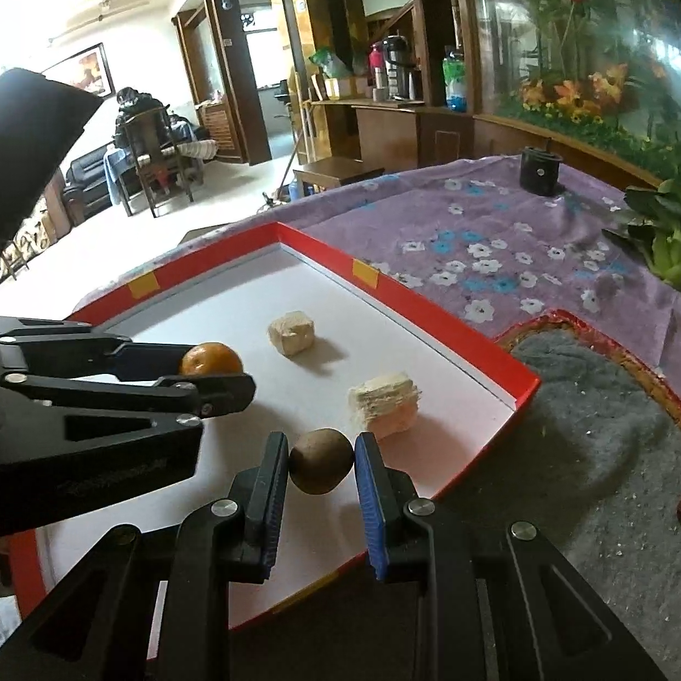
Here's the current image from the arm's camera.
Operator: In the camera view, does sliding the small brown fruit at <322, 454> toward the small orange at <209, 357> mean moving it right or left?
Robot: Left.
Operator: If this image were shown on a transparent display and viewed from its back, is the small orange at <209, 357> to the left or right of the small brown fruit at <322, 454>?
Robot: Right.
